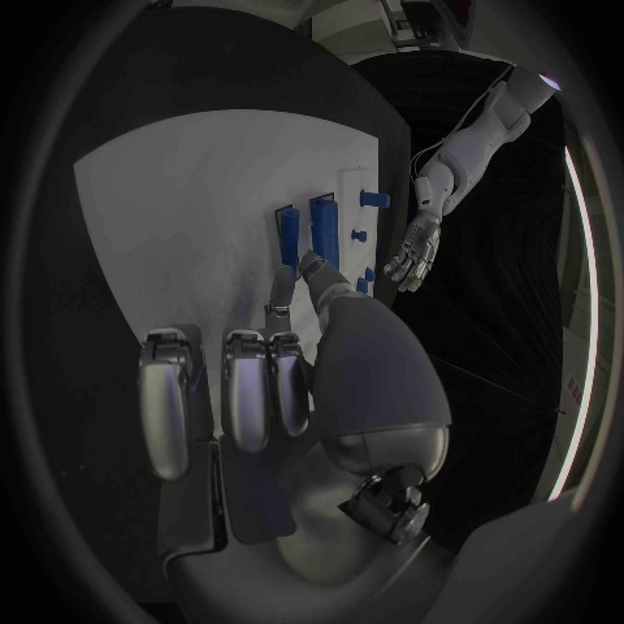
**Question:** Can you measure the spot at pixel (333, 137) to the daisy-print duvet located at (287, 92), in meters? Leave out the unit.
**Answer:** Daisy-print duvet not found.

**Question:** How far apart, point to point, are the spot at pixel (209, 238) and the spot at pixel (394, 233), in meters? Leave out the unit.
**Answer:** 0.507

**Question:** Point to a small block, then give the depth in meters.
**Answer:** (286, 233), 0.128 m

